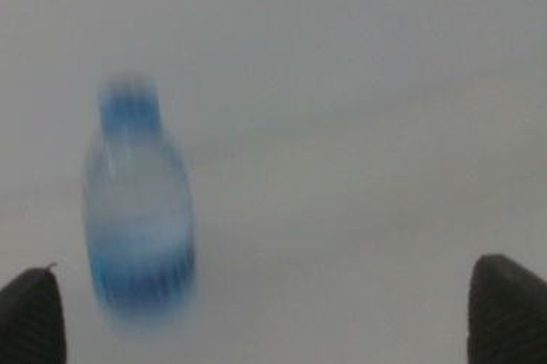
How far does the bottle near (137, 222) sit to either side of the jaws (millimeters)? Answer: left by 62
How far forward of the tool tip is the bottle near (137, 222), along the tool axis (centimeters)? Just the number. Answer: 23.1
